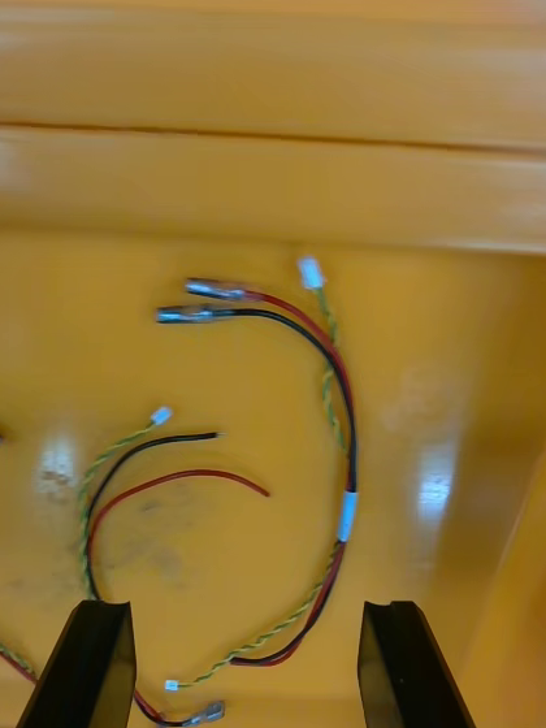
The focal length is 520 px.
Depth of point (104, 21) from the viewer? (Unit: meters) Approximately 0.069 meters
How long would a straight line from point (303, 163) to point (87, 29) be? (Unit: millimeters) Approximately 35 millimeters
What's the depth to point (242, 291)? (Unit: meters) Approximately 0.149 meters
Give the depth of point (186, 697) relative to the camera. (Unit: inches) Approximately 9.4 inches
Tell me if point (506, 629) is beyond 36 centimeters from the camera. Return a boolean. False
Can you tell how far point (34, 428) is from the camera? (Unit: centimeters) Approximately 17.0 centimeters
